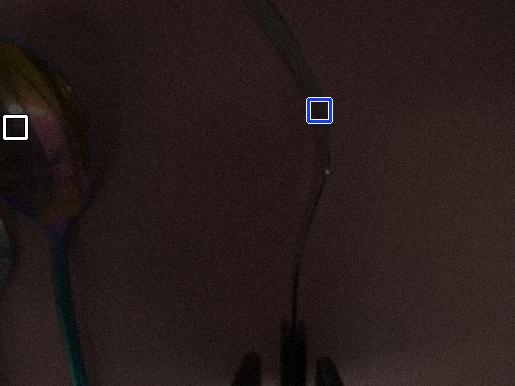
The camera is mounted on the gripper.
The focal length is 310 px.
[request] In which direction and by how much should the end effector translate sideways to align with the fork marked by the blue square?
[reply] The left/right displacement of the fork marked by the blue square relative to the tool tip is 1.0 cm right.
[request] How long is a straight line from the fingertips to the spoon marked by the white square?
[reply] Distance from the fingertips to the spoon marked by the white square: 10.6 cm.
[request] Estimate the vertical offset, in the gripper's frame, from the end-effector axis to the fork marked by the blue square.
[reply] From the hand camera's perspective, the fork marked by the blue square is offset from the gripper centerline by 6.3 cm up.
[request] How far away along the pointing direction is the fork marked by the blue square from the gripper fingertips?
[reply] The fingertips would draw level with the fork marked by the blue square after a forward move of 4.6 cm.
